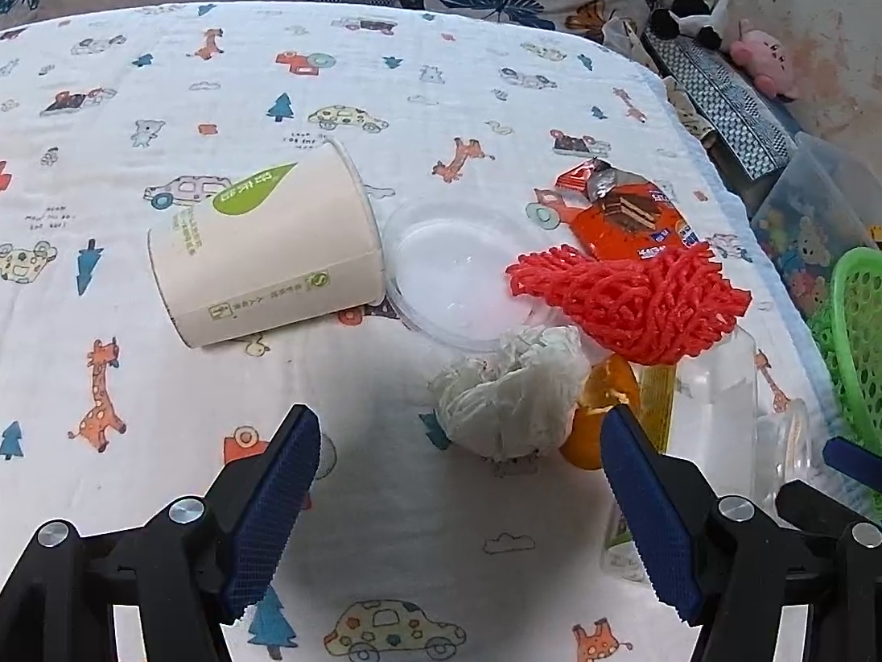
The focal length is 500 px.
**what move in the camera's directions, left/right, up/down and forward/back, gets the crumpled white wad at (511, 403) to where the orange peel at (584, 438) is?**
3.3 cm to the right, 2.1 cm down, 2.0 cm forward

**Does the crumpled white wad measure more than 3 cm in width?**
yes

